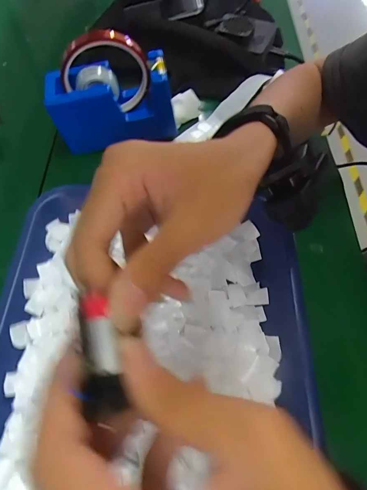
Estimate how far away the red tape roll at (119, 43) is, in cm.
32.2
